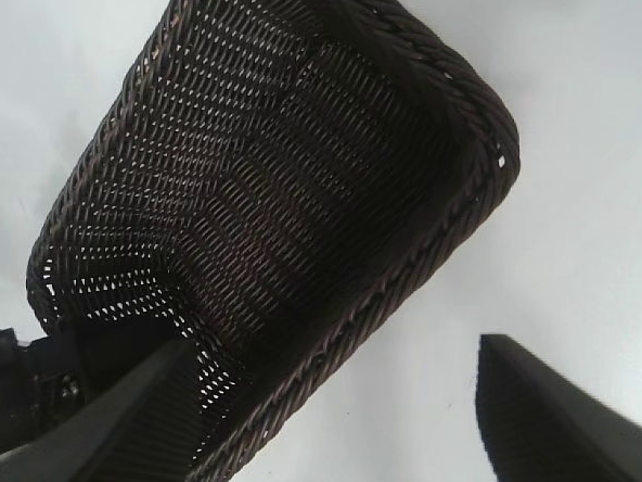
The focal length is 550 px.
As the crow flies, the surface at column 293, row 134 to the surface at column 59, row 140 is 23 cm.
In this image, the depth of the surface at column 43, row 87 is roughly 48 cm.
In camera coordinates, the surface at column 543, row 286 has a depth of 30 cm.
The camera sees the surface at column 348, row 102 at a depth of 34 cm.
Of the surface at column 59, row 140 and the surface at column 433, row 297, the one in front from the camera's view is the surface at column 433, row 297.
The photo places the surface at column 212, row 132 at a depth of 35 cm.
